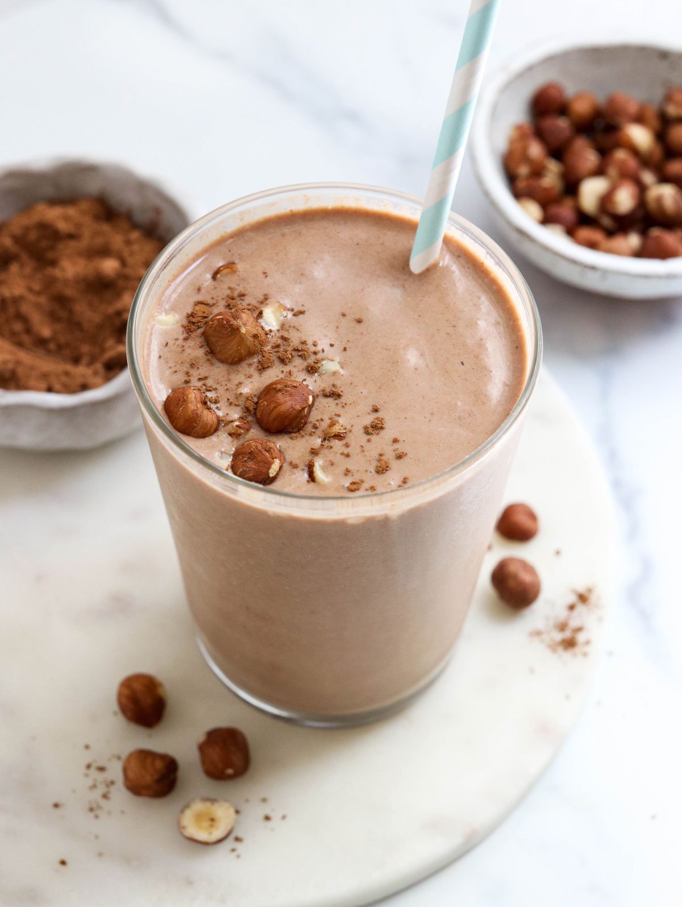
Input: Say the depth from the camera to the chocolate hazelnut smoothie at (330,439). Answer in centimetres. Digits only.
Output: 33.8
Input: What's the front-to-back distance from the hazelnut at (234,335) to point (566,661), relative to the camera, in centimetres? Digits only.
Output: 6.3
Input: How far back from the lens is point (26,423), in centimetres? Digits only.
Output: 42.8
